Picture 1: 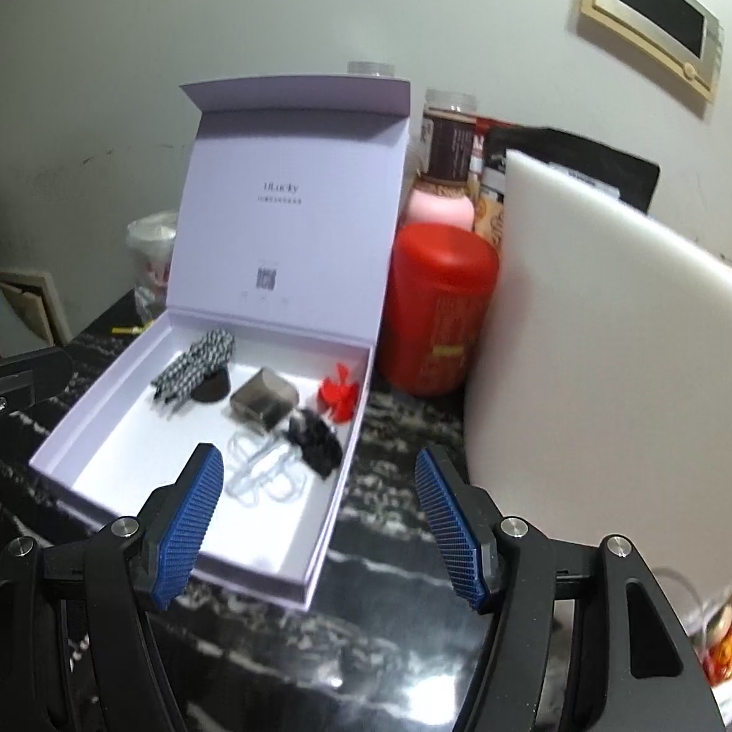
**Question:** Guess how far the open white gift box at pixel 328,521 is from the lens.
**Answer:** Around 214mm.

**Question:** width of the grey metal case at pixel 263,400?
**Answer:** Around 55mm.

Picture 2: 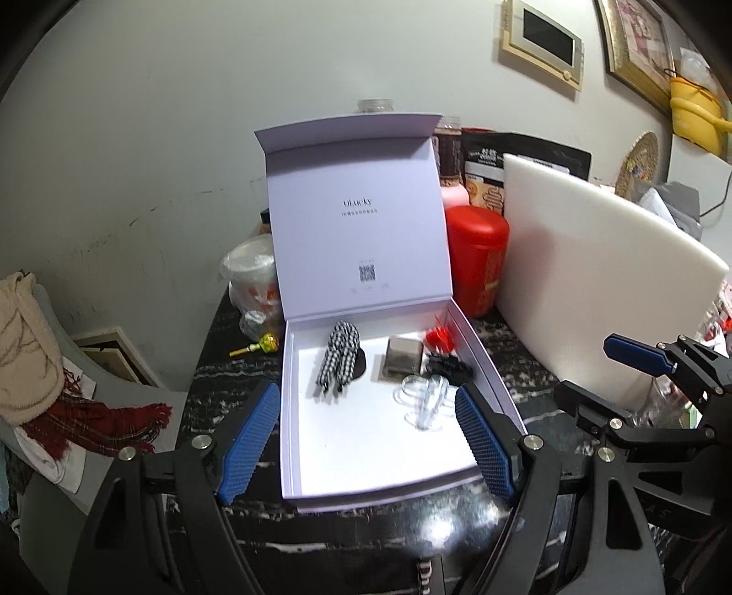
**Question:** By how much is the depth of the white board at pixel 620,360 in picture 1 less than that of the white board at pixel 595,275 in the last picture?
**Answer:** 84mm.

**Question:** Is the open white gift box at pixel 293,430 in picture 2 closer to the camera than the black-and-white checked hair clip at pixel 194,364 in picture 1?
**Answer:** Yep.

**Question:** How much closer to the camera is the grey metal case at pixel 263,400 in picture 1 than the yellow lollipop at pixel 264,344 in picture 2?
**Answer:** 57mm.

